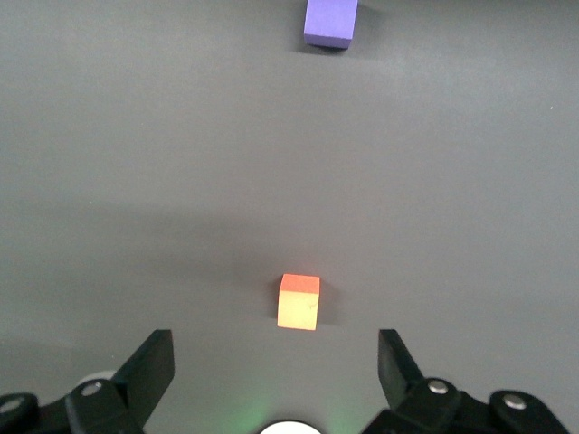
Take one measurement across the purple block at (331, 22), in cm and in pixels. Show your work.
Real size ≈ 6.1 cm
Edges: (305, 20), (354, 25)
Size in the image = sqrt((354 - 305)^2 + (25 - 20)^2) = 49 px
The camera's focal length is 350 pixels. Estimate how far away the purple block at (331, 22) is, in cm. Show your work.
Distance from the camera = focal length * real size / size in the image = 350 * 6.1 / 49 = 43.6 cm
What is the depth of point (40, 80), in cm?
53.6
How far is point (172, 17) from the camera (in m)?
0.50
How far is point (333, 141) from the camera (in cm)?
52.2
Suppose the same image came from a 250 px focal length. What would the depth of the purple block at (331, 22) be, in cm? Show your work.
Distance from the camera = focal length * real size / size in the image = 250 * 6.1 / 49 = 31.1 cm
